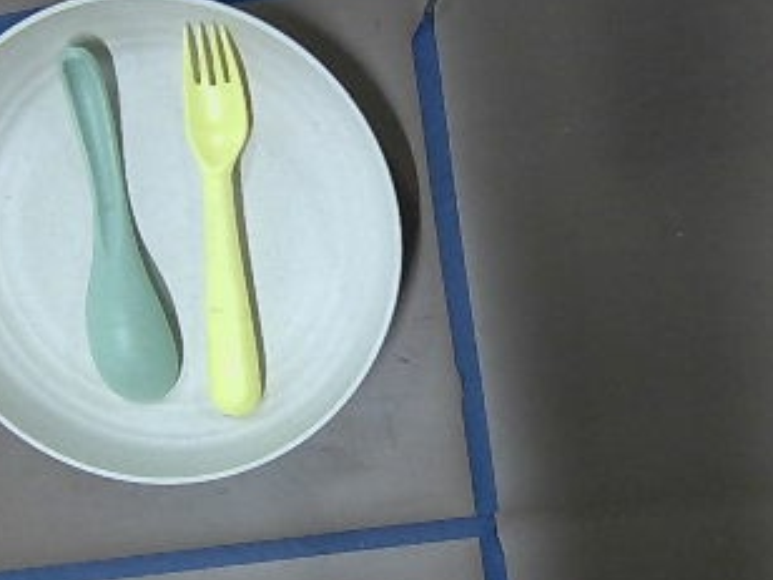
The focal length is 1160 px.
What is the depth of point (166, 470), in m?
0.533
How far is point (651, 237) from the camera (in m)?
0.509
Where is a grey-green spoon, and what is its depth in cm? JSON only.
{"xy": [124, 310], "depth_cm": 52.4}
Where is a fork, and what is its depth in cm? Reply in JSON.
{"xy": [214, 71], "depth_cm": 49.9}
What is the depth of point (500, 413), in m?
0.530
